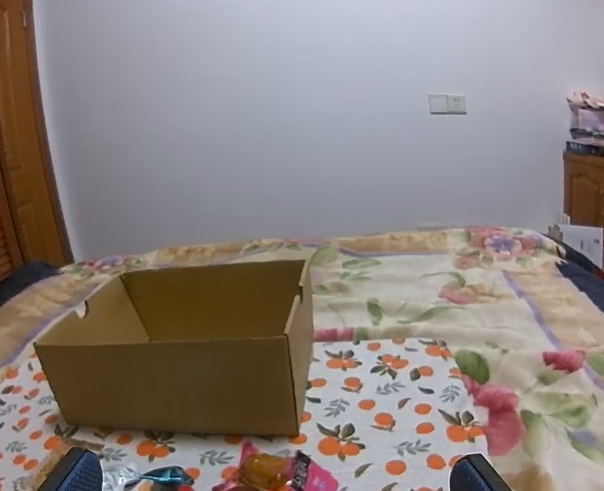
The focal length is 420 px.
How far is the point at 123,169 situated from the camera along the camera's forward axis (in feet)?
6.474

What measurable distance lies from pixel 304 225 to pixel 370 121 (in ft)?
1.911

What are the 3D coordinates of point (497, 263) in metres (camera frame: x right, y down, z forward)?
(0.480, 0.027, 0.956)

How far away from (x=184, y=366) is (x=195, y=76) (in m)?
1.756

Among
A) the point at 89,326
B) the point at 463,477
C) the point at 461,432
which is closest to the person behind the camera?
the point at 463,477

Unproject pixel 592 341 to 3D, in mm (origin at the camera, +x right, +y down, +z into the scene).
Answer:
(496, 133, 577)

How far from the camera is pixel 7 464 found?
14.44 inches

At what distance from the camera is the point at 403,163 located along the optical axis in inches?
74.13

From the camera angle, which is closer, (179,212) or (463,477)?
(463,477)

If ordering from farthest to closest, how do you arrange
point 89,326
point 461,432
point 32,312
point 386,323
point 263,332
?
point 32,312 → point 386,323 → point 263,332 → point 89,326 → point 461,432

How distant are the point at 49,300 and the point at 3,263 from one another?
0.258 m

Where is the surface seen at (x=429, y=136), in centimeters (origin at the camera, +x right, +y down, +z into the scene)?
(58.1, -51.6, 183.6)

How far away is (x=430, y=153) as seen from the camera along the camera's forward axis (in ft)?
6.089

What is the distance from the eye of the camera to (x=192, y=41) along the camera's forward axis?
5.867 feet

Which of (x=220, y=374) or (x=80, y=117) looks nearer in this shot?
(x=220, y=374)

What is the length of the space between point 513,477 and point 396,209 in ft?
5.488

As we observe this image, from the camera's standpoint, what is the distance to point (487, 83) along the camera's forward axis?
68.21 inches

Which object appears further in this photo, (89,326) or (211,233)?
(211,233)

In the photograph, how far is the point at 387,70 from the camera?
1.776m

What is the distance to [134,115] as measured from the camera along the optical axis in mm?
1898

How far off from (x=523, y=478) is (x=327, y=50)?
1.827 m

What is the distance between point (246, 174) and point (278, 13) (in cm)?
79.5

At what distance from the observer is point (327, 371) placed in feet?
1.762
